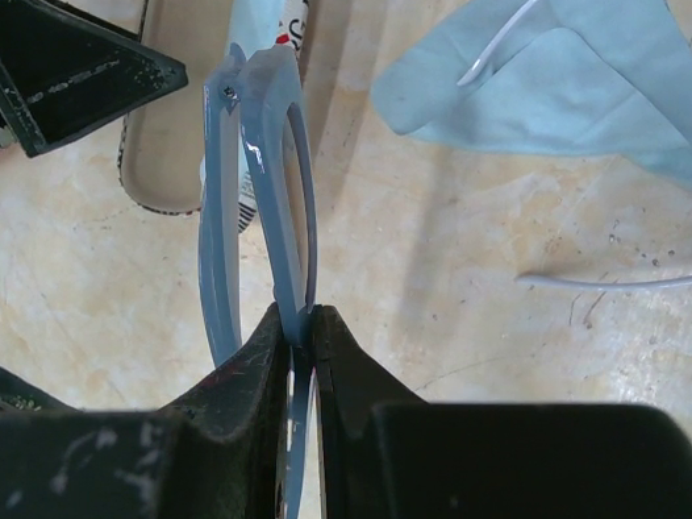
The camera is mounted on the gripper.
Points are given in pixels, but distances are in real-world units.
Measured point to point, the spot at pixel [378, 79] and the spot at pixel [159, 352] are 9 inches apart.
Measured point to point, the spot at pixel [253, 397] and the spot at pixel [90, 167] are 13 inches apart.
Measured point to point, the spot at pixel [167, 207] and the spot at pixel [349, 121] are 5 inches apart.
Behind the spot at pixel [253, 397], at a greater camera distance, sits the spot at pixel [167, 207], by 8 inches.
